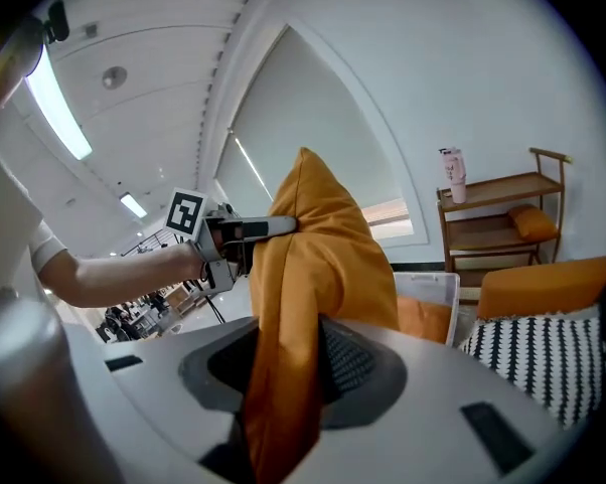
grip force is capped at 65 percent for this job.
(1) depth of the spot at x=246, y=178
No need to be exact. Reply in plain English.
Solution: The spot at x=246, y=178 sits about 92 inches away.
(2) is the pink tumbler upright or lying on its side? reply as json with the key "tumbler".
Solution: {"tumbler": "upright"}
(3) I'd like the distance from the camera to the bin at x=426, y=293. No need to be exact. Reply in plain English.
Solution: Approximately 31 inches.
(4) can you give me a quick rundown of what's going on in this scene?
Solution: a gripper device with a square black and white marker on it is holding up an orange pillow in a bright white room. off to the right there's a wooden cart with shelves, a clear plastic bin and a black and white patterned cushion. an arm reaches in from the left, and a window with its shade down is in the back.
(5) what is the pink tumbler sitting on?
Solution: it's on the top shelf of the wooden cart.
(6) Can you see whether the orange pillow at x=422, y=317 or the spot at x=173, y=152 is farther from the camera? Reply in plain English.
Solution: That would be the spot at x=173, y=152.
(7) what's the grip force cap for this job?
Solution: the grip force is capped at 65 percent.
(8) Give me the depth of the spot at x=342, y=102. No need to be exact. Reply in plain English.
Solution: 35 inches from the camera.
